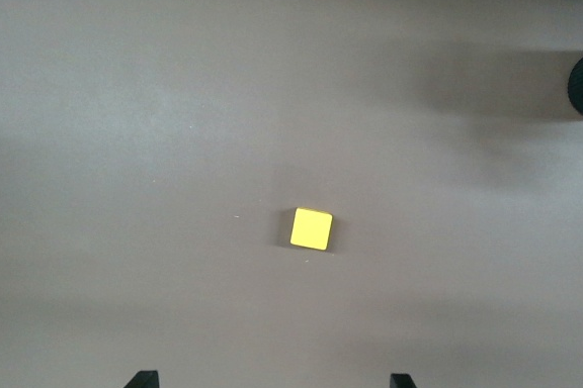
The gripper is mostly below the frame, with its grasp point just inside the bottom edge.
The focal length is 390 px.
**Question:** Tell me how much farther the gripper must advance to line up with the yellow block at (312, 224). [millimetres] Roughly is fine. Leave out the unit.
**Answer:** 373

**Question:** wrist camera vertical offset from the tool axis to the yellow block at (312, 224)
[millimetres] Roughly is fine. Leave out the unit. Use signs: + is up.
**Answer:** +39

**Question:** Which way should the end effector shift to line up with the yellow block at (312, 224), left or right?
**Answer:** right

